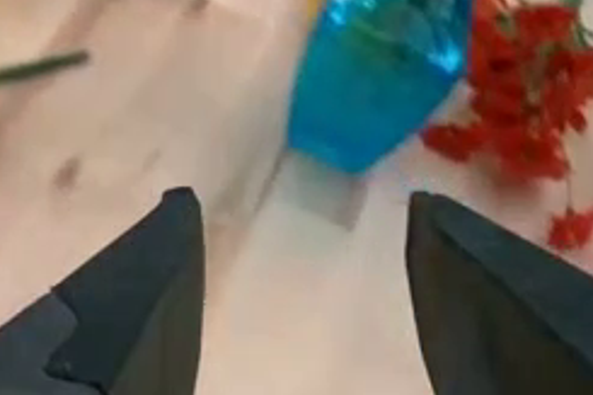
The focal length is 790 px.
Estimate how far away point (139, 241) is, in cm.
8.8
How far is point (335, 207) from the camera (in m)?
0.38
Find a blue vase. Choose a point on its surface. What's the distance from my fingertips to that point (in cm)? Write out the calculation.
Where the fingertips would meet: at (309, 224), depth ≈ 11.0 cm
Blue vase: at (383, 64), depth ≈ 33.6 cm
Forward = object depth - fingertip depth = 33.6 - 11.0 = 22.6 cm
Right of the fingertips ≈ 5.3 cm
Down from the fingertips ≈ -2.9 cm
Straight-line distance = √(forward² + right² + down²) = √(22.6² + 5.3² + (-2.9)²) = 23.4 cm
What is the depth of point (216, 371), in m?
0.30
